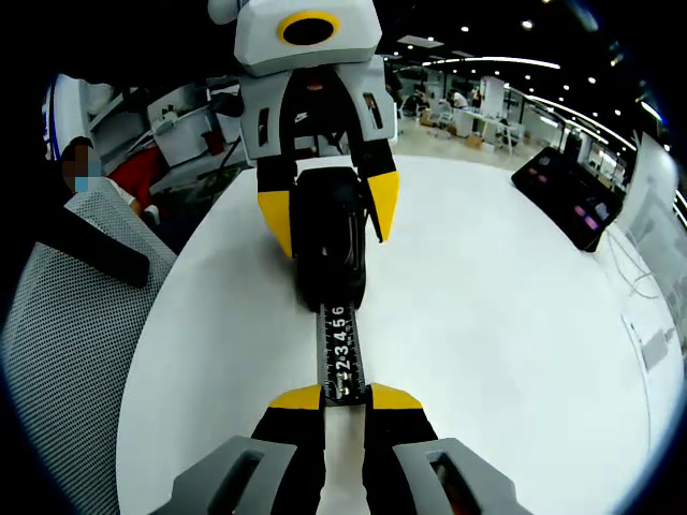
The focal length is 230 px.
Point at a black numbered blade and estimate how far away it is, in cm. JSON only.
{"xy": [341, 378], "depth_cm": 11.9}
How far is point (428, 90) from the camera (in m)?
3.399
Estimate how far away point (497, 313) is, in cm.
15.2
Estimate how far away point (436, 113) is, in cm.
341.2
